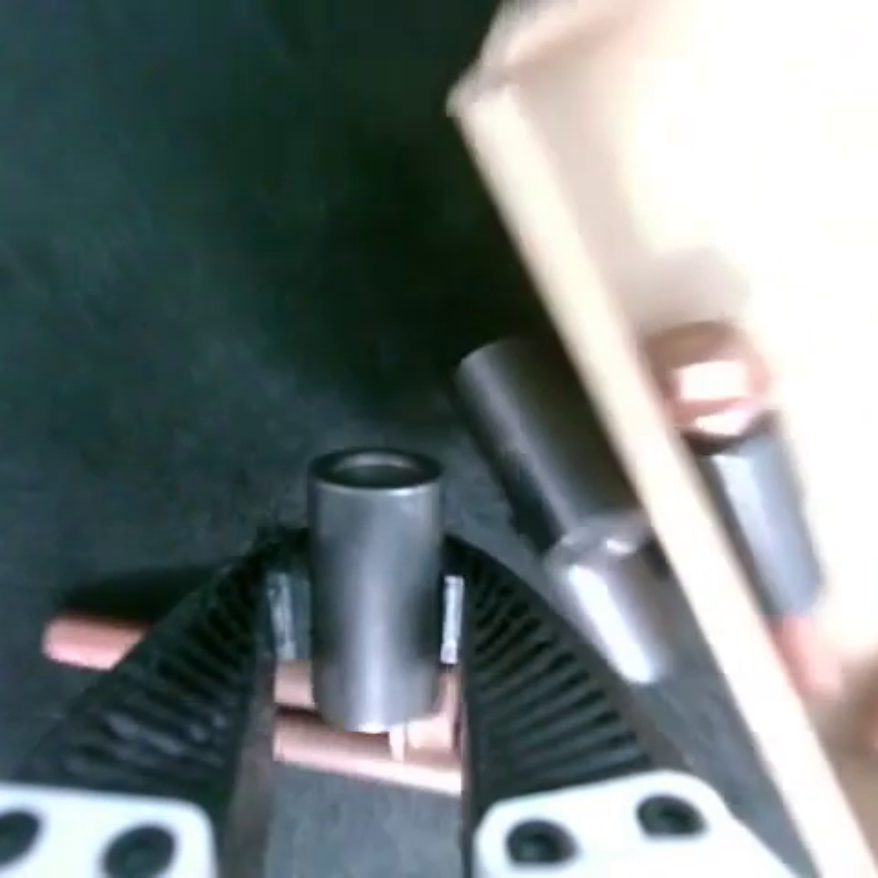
**Question:** How wide do my fingers need to spread to hold the grey sleeve seen at (375, 630)? Roughly is fine. Reply in plain English.
**Answer:** In reality, the grey sleeve seen at (375, 630) is 2 cm wide.

**Question:** Actual length of the grey sleeve seen at (375, 630), please. Roughly is fine. Reply in plain English.
**Answer:** End to end, the grey sleeve seen at (375, 630) spans about 4 cm.

**Question:** Which is farther from the spot the photo was taken from, the grey sleeve seen at (375, 630) or the copper bolt seen at (92, 641)? Reply in plain English.
**Answer:** In terms of distance to the camera, between the grey sleeve seen at (375, 630) and the copper bolt seen at (92, 641) the larger belongs to the copper bolt.

**Question:** Depth reading at the cardboard box seen at (588, 350)? Roughly is fine. Reply in plain English.
**Answer:** The cardboard box seen at (588, 350) is at a depth of 11 cm.

